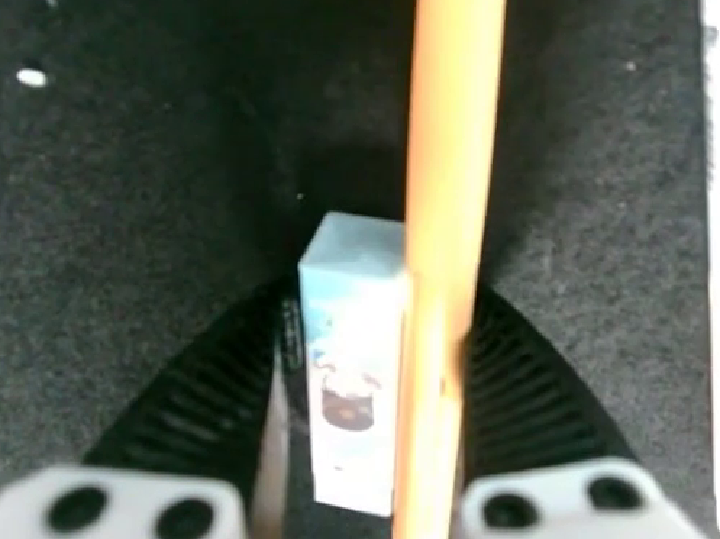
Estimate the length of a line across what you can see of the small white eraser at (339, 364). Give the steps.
Physical span ≈ 1.8 cm
Edge pixels: (306, 364), (399, 364)
Apparent span = 399 - 306 = 93 px
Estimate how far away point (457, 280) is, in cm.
10.2
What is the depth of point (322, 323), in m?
0.12
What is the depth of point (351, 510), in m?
0.18
